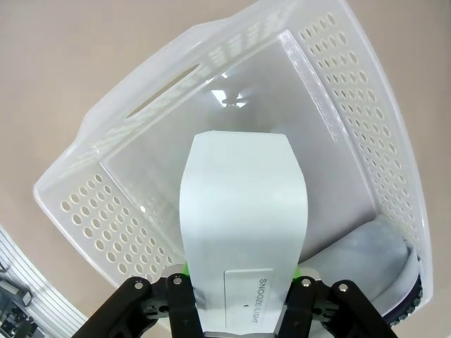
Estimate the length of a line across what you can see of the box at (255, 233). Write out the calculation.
True size ≈ 4.9 cm
Edge pixels: (182, 233), (305, 233)
Size in the image = 305 - 182 = 123 px
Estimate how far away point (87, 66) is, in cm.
18.7
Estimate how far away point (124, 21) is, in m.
0.171
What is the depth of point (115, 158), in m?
0.210
